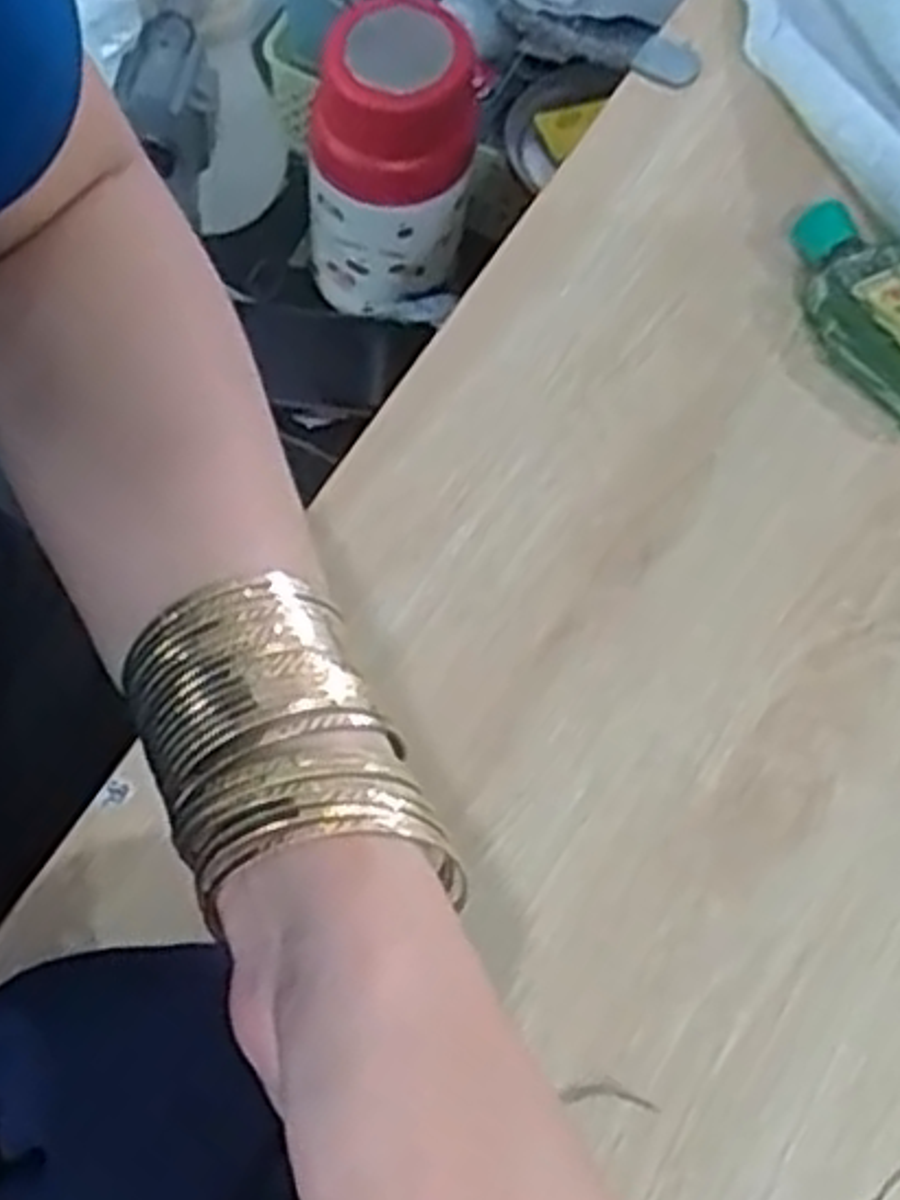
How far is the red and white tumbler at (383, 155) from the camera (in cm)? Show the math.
Edge pixels: (411, 0), (369, 317)
Actual span ≈ 19.8 cm
Span in pixels = √((411 - 369)² + (317 - 0)²) = 320 px
Focal length ≈ 1290 px
Depth = focal length · actual span / span in pixels = 1290 · 19.8 / 320 = 79.8 cm
